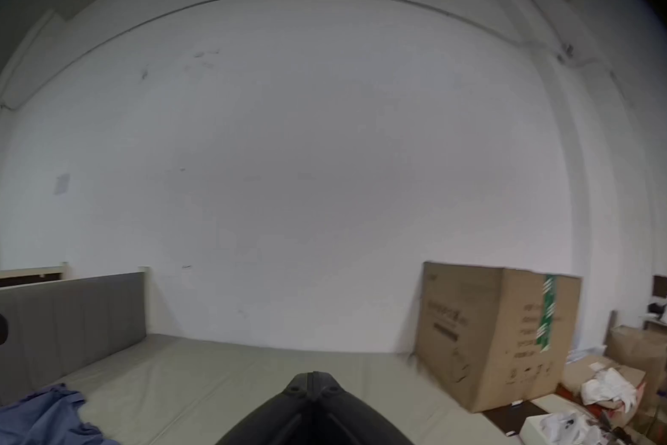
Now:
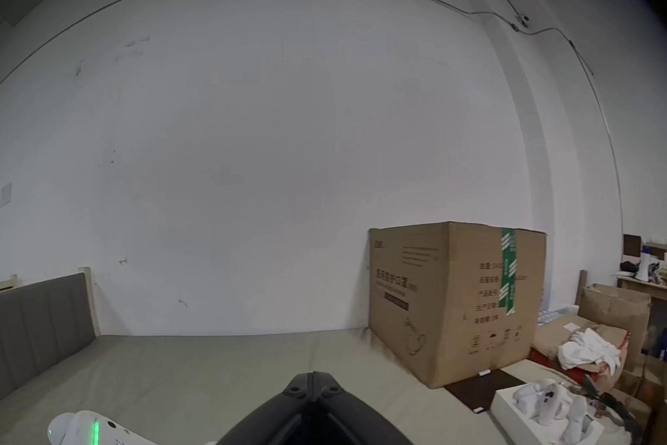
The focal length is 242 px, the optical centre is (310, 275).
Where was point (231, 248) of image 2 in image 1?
[296, 267]
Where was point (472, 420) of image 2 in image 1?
[504, 441]
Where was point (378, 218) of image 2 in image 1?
[432, 252]
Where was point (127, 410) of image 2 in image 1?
[192, 410]
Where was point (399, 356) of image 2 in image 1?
[443, 382]
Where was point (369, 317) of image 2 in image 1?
[415, 344]
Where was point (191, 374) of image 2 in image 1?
[253, 382]
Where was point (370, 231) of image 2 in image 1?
[425, 263]
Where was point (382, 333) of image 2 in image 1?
[428, 360]
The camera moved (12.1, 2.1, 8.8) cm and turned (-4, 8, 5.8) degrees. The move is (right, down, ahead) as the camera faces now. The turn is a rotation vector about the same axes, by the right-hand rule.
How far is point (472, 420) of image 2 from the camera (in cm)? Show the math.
In image 1: (504, 441)
Lens distortion: too large to triangulate
Depth ≈ 45.8 cm
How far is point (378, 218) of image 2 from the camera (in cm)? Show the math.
In image 1: (432, 252)
Lens distortion: too large to triangulate
Depth ≈ 114.7 cm
